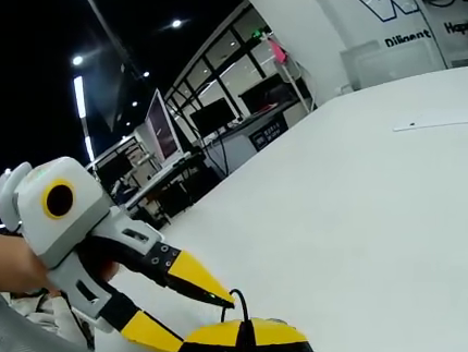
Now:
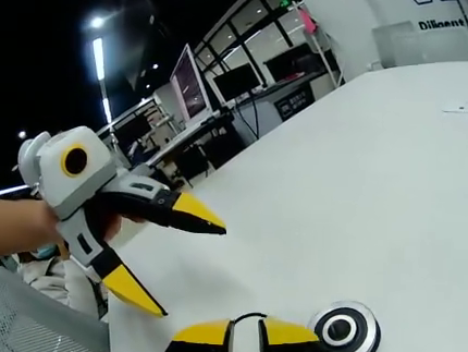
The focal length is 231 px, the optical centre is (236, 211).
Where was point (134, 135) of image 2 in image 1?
[116, 174]
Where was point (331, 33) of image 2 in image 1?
[301, 61]
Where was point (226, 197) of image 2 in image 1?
[194, 235]
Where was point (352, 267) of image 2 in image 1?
[285, 291]
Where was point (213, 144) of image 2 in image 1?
[191, 180]
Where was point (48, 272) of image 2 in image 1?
[38, 309]
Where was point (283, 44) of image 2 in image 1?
[256, 75]
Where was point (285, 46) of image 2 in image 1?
[259, 77]
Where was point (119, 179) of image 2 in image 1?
moved
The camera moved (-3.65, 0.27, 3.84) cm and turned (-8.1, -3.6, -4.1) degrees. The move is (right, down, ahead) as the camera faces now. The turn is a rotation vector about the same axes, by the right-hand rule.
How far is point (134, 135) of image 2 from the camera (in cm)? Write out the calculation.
In image 1: (116, 174)
Lens distortion: too large to triangulate
Depth by eye: about 304.5 cm
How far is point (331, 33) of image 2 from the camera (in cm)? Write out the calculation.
In image 1: (301, 61)
Lens distortion: too large to triangulate
Depth by eye: about 169.8 cm
